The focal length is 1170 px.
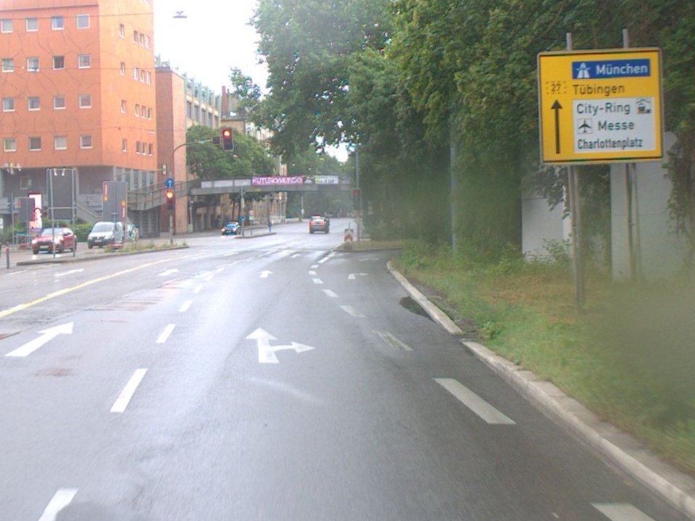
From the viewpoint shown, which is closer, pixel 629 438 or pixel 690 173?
pixel 629 438

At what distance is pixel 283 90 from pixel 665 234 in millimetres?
57326

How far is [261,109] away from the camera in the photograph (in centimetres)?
7751

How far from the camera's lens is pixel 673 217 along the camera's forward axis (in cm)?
2233

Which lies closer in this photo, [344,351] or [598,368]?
[598,368]

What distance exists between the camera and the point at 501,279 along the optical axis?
2612 cm

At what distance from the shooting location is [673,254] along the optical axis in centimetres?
2244

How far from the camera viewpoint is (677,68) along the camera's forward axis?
1833 cm

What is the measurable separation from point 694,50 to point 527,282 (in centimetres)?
779

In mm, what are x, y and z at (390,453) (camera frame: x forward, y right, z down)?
(8346, 302, 1306)

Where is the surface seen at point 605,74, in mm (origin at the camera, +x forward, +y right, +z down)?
(16204, 3582, -2456)

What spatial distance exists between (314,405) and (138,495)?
3.87m

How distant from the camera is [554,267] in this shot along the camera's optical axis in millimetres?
26363

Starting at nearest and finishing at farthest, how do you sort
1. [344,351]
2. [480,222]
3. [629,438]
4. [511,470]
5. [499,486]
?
[499,486], [511,470], [629,438], [344,351], [480,222]

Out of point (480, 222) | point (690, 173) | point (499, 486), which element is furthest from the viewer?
point (480, 222)

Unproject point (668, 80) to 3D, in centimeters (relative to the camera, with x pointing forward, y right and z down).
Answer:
(1781, 489, -262)

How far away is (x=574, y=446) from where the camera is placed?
28.6 feet

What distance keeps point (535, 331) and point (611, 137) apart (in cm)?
295

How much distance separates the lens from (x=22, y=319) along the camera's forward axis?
18.8 m

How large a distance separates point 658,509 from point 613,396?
8.01 feet

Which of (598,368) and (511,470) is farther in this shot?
(598,368)

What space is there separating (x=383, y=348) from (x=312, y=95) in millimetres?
64581

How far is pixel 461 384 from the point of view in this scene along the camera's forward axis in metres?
12.2
